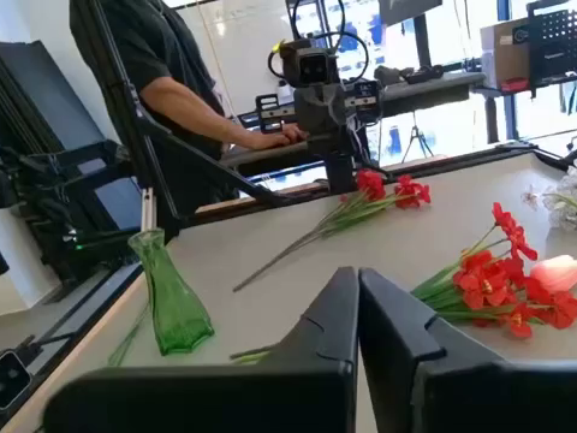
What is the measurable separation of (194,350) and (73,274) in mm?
3253

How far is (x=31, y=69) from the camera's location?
3.061 m

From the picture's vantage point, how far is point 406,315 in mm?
73

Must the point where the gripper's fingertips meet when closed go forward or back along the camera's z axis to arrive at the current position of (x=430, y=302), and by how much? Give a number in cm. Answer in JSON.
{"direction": "forward", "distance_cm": 24.1}

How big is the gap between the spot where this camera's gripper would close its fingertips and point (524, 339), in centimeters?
27.5

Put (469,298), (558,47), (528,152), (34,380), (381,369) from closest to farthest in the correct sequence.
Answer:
(381,369)
(469,298)
(34,380)
(528,152)
(558,47)

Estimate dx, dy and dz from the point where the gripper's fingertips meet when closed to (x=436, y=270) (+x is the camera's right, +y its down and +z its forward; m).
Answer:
(0.150, 0.043, 0.329)

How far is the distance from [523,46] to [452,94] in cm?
148.2

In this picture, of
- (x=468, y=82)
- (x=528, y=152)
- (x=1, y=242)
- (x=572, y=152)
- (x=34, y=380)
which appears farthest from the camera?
(x=1, y=242)

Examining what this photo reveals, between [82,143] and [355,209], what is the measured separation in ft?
10.408

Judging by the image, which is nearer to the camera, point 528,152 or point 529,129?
point 528,152

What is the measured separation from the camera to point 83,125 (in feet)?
10.970

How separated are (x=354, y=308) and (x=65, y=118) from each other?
3615mm

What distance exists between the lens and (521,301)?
0.324 metres

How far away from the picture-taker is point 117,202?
11.015ft

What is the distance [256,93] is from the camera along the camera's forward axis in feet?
10.740

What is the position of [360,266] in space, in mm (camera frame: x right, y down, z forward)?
(92, 64, 494)

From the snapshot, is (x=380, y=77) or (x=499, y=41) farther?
(x=499, y=41)

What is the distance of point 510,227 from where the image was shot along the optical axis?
33.6 cm

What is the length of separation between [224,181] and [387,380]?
727 millimetres

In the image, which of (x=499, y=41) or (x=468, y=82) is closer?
(x=468, y=82)

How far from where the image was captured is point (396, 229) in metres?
0.565

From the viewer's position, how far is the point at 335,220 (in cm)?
61.6

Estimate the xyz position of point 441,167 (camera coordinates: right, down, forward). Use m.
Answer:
(0.306, -0.097, 0.754)

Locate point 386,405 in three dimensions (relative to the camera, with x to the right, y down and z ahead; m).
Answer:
(0.019, 0.037, 0.075)

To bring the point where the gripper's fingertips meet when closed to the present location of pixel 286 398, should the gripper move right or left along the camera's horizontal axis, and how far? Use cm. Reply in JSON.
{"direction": "left", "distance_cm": 2.1}

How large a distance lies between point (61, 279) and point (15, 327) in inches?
21.13
